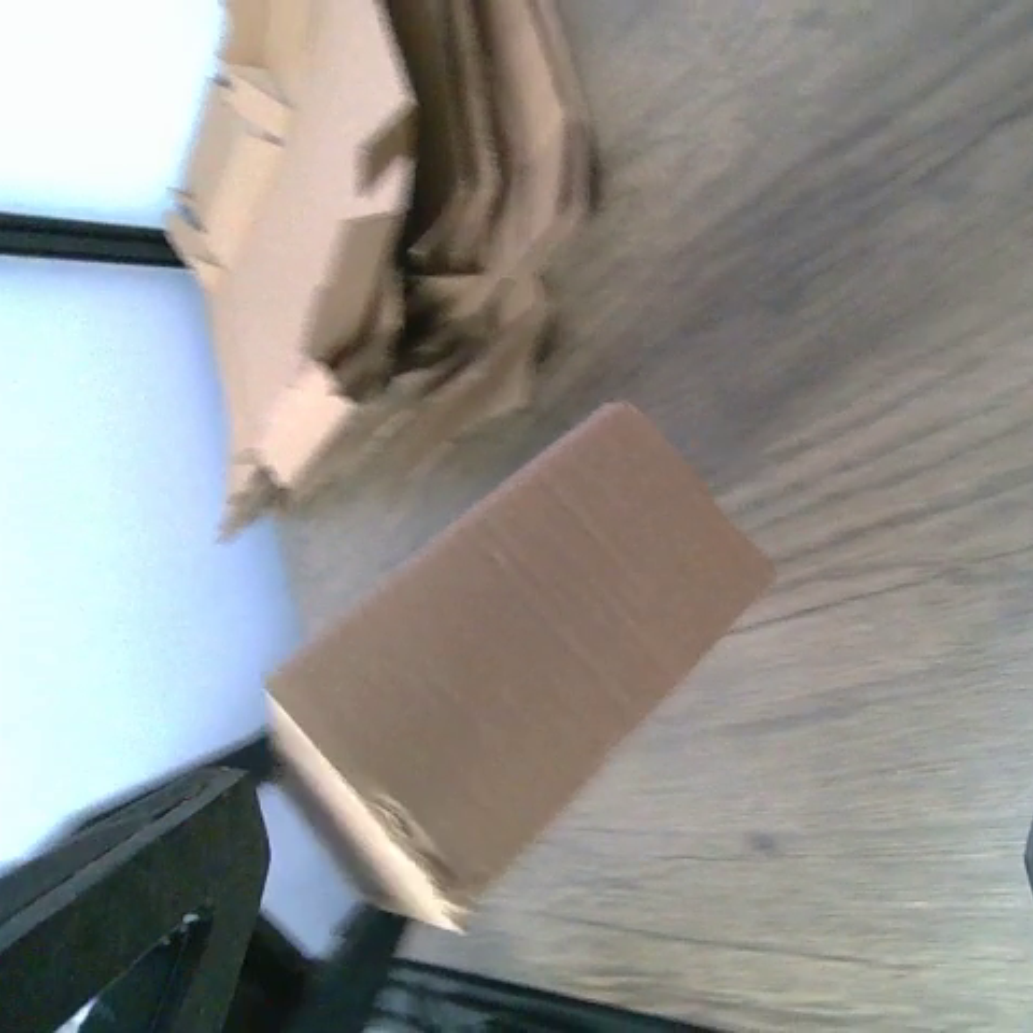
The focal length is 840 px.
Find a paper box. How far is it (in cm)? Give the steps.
Position in the image: (440, 722)
Endpoints: (420, 552), (600, 766)
Apparent size = sqrt((600 - 420)^2 + (766 - 552)^2) = 280 px
True size: about 5.0 cm
Depth = focal length * true size / apparent size = 840 * 5.0 / 280 = 15.0 cm
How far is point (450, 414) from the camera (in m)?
0.443
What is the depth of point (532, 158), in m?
0.415
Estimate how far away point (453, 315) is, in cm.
45.6
